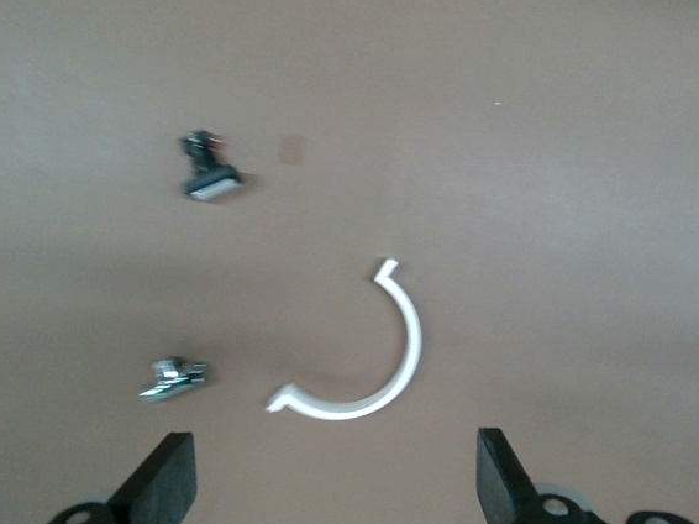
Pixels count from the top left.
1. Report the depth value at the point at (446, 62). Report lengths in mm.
The point at (446, 62) sits 478mm from the camera.
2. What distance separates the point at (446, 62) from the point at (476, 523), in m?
A string stretched from the point at (446, 62) to the point at (476, 523) would measure 0.493m.
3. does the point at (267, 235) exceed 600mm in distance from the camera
No
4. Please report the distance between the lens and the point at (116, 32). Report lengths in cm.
The camera is separated from the point at (116, 32) by 47.2cm.
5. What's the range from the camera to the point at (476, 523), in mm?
In this image, the depth of the point at (476, 523) is roughly 519mm.
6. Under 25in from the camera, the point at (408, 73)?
Yes
